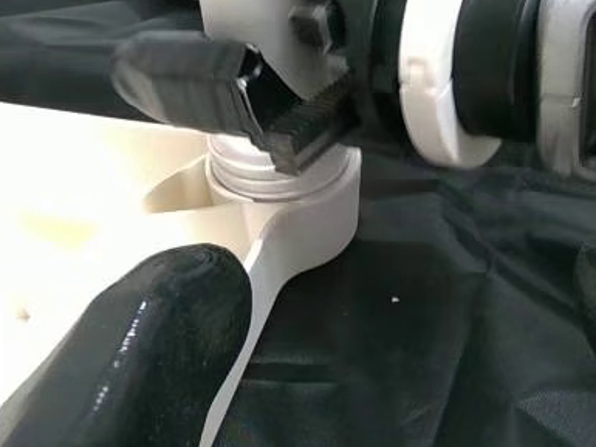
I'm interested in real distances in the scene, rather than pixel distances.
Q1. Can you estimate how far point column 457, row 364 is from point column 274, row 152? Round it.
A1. About 0.10m.

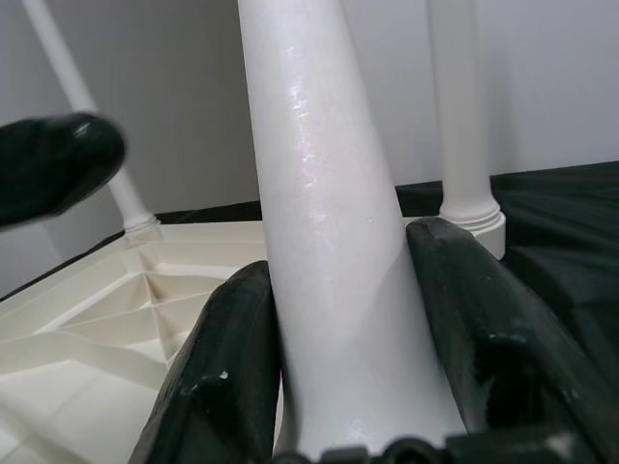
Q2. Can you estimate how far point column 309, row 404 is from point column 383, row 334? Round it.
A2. About 0.02m.

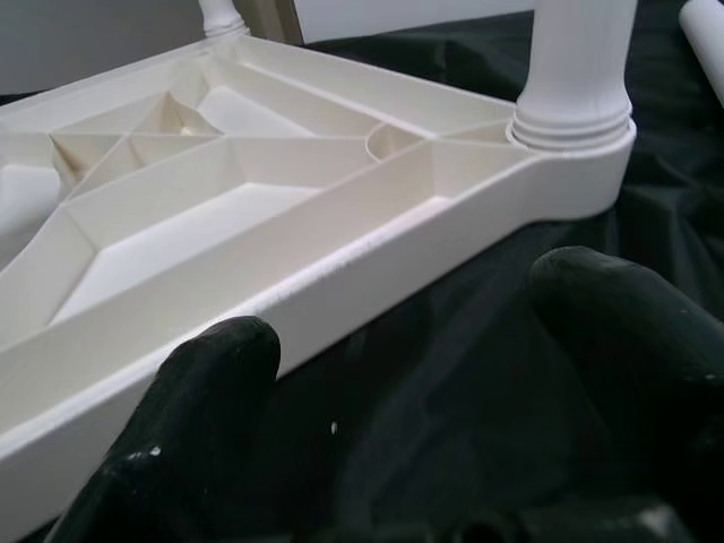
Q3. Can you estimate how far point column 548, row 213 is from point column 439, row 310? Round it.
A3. About 0.07m.

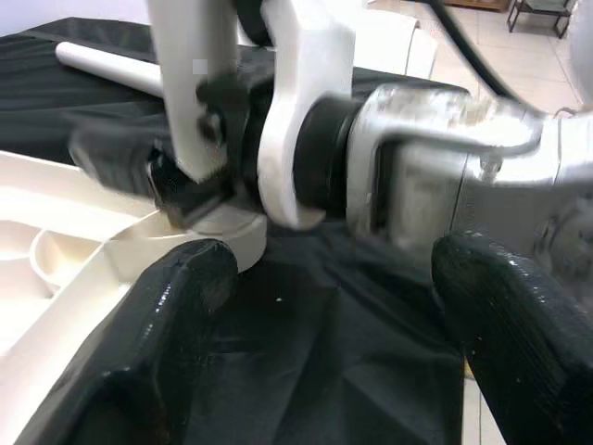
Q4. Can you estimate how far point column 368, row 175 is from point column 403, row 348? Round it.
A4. About 0.12m.

